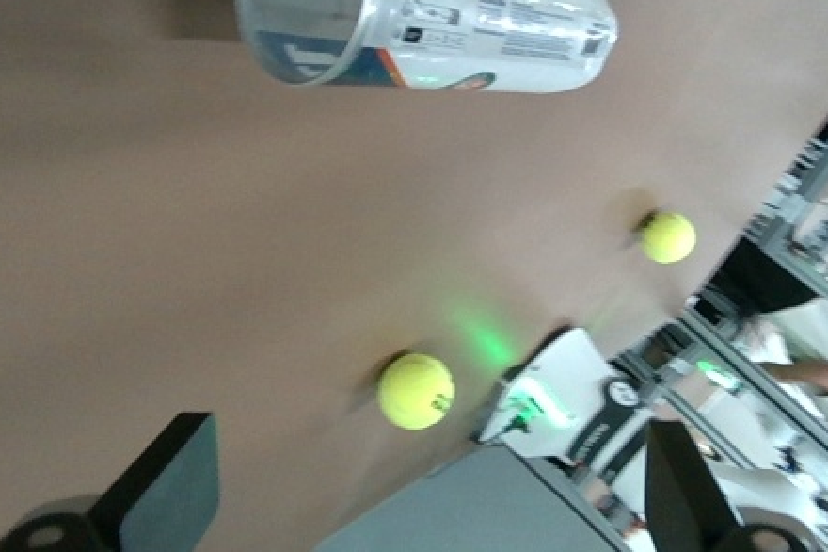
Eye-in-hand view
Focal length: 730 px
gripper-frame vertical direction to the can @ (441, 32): up
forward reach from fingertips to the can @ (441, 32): 5.9 inches
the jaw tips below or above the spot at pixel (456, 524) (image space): above
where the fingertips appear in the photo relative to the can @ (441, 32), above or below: below
